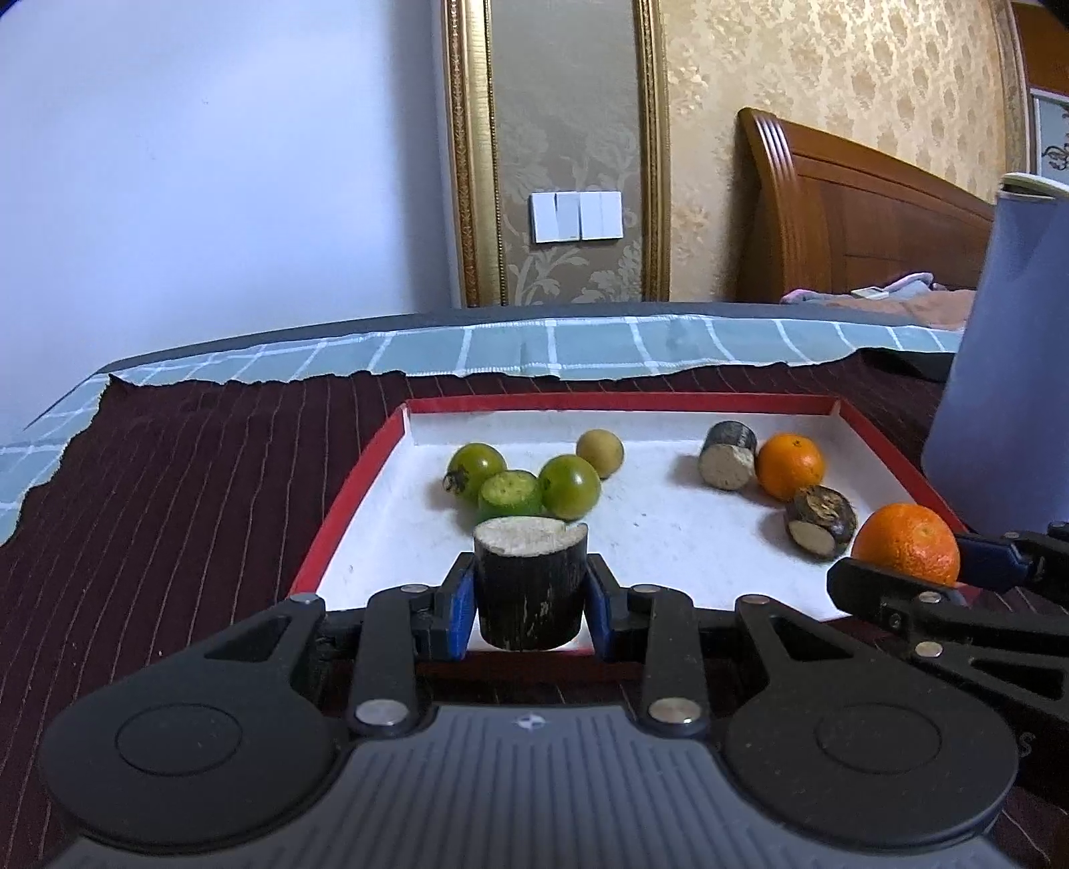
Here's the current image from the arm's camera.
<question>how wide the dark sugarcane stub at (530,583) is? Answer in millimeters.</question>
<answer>29 millimeters</answer>
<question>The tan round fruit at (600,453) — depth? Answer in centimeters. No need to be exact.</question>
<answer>29 centimeters</answer>
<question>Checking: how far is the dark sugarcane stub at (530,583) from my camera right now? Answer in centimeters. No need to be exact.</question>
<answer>13 centimeters</answer>
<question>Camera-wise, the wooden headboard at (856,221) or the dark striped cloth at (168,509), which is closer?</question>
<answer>the dark striped cloth</answer>
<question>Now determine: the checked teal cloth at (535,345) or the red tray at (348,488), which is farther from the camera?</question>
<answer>the checked teal cloth</answer>
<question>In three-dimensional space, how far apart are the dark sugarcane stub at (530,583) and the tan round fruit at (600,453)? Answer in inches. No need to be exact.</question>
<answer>7 inches</answer>
